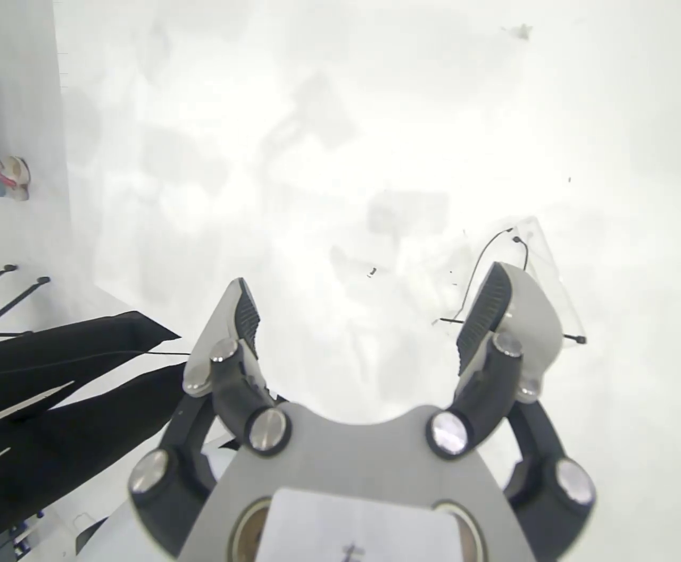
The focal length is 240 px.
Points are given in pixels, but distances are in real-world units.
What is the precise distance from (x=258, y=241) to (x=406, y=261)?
0.163 metres

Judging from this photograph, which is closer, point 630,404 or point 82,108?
point 630,404

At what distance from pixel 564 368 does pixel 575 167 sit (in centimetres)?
15.8

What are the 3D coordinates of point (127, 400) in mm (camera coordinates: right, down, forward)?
(-591, 348, 600)

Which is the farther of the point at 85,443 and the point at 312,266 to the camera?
the point at 85,443

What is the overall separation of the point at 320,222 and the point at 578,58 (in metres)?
0.224

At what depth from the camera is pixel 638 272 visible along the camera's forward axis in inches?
6.67

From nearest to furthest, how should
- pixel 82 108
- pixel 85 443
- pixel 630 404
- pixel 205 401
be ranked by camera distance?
pixel 205 401 → pixel 630 404 → pixel 82 108 → pixel 85 443

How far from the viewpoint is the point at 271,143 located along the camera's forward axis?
0.776 feet

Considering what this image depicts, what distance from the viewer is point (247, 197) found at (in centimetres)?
25.6

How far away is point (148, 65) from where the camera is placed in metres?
0.259

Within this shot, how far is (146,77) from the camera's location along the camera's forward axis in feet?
0.863

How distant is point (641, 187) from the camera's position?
160 millimetres

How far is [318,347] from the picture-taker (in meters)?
0.268

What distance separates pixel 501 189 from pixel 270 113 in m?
0.223

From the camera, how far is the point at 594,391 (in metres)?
0.193

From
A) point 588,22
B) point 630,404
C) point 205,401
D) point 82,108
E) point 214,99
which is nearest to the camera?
point 205,401

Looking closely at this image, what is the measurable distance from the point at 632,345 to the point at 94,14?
2.060 feet

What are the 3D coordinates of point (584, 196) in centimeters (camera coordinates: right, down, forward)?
(16.0, -4.8, 17.0)

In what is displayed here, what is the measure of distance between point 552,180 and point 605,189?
3.3 cm

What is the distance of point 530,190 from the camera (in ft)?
0.589

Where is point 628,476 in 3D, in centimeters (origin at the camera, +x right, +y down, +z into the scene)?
(22.4, 17.9, 19.6)
